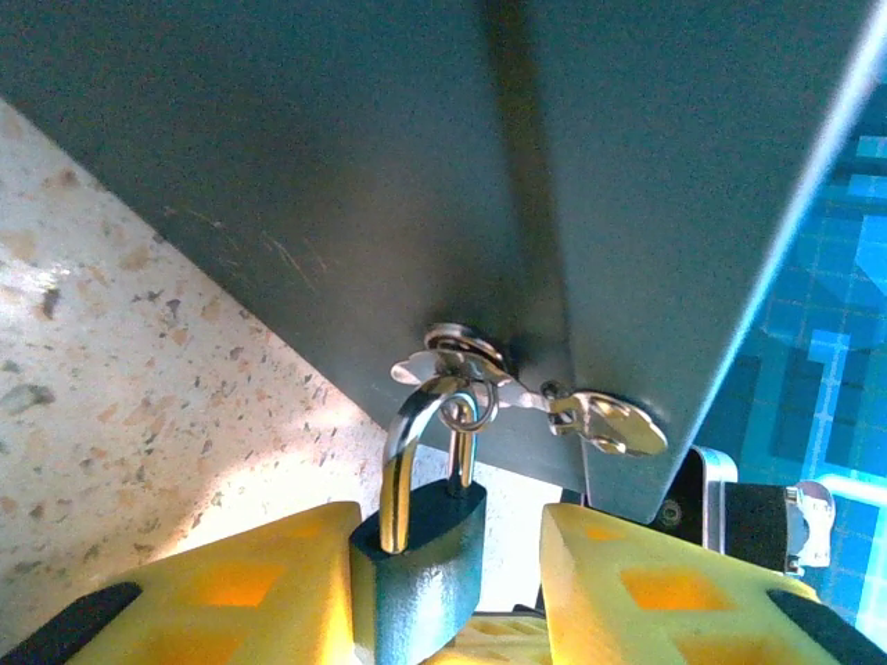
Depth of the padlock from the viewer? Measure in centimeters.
around 7.9 cm
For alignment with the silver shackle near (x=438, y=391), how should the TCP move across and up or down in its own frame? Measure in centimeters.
left by 0.2 cm, then up by 3.2 cm
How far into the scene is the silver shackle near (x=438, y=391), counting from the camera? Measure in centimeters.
around 7.4 cm
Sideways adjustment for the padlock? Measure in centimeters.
left by 0.5 cm
